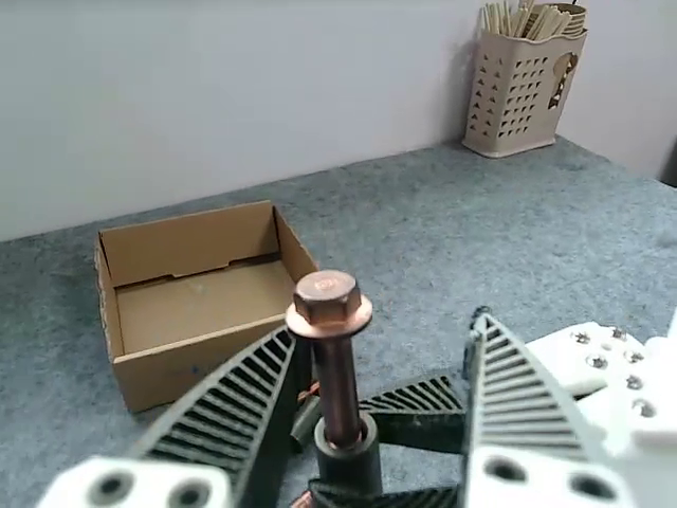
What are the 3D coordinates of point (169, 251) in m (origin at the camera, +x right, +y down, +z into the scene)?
(-0.148, -0.002, 0.418)

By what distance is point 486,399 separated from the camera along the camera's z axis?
0.093m

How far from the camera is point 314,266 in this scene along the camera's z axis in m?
0.380

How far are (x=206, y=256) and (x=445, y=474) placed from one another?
26.6 centimetres

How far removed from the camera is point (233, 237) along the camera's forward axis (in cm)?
43.7

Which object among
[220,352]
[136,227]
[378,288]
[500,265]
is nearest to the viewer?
[220,352]

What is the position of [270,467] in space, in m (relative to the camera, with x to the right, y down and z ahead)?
(-0.013, 0.041, 0.092)

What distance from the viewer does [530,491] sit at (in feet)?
0.241

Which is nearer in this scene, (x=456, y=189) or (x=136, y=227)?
(x=136, y=227)

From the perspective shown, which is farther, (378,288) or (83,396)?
(378,288)

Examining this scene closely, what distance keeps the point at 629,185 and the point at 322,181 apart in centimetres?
40.8

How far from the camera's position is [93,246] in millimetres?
468

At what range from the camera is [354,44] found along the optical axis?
0.560 m

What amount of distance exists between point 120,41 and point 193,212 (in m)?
0.178

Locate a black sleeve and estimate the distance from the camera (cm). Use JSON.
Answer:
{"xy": [344, 461], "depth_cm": 12.8}

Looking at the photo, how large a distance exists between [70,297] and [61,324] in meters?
0.032

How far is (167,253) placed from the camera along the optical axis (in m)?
0.417

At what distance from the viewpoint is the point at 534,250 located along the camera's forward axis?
1.639 ft
